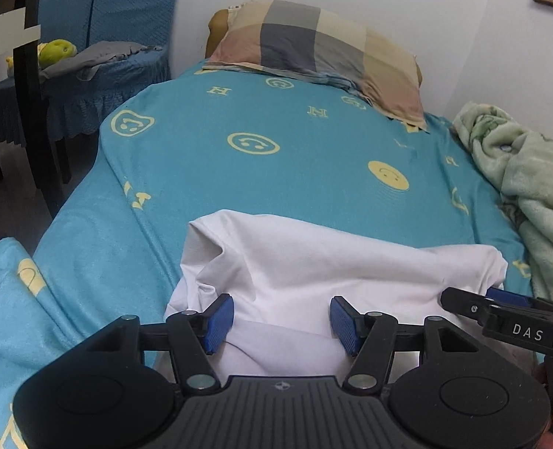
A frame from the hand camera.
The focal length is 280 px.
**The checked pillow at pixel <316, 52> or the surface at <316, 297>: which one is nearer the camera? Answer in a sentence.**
Of the checked pillow at pixel <316, 52> and the surface at <316, 297>, the one in front from the camera's view is the surface at <316, 297>.

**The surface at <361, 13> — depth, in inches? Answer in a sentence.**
The distance from the camera to the surface at <361, 13> is 31.6in.

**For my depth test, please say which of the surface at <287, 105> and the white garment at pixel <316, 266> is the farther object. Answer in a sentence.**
Comparing how far the surface at <287, 105> and the white garment at pixel <316, 266> are from the camera, the farther is the surface at <287, 105>.

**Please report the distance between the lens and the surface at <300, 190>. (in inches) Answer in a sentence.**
Relative to the camera, the surface at <300, 190> sits at a depth of 12.3in.

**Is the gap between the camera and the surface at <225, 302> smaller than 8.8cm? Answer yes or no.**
no

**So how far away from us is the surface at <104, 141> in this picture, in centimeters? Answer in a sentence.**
Measured from the camera, the surface at <104, 141> is 31.3cm away.

